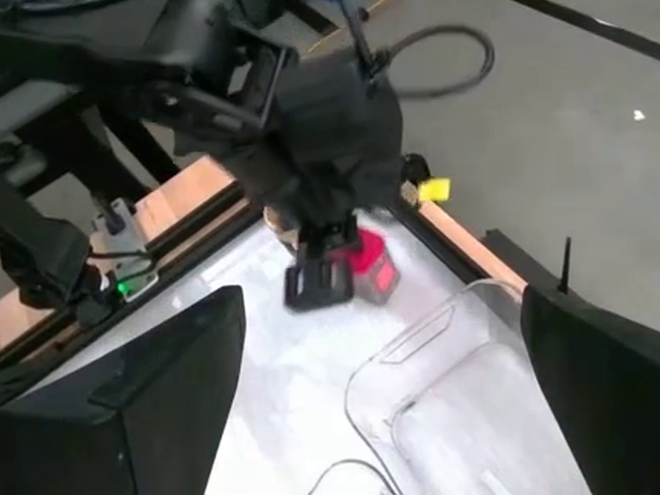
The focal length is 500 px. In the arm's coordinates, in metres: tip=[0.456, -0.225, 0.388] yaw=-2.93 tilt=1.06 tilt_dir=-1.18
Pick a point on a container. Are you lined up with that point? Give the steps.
Container: pixel (369, 264)
Spot straight below the gripper: below the picture
Offset right in the picture: about -0.076 m
Offset up in the picture: about 0.223 m
Picture right, in the arm's axes = (cos(yaw), sin(yaw)) = (cos(-2.93), sin(-2.93)) = (-0.978, -0.210)
Picture up, in the arm's axes = (-sin(yaw), cos(yaw)) = (0.210, -0.978)
Move = offset right * picture right + offset up * picture up = -0.076 * (-0.978, -0.210) + 0.223 * (0.210, -0.978) = (0.121, -0.202) m
Goal = tip + move = (0.456, -0.225) + (0.121, -0.202) = (0.577, -0.427) m
Distance to move = sqrt(0.121^2 + (-0.202)^2) = 0.235 m
Lined up (within 0.02 m)? 0.235 >= 0.02, so no
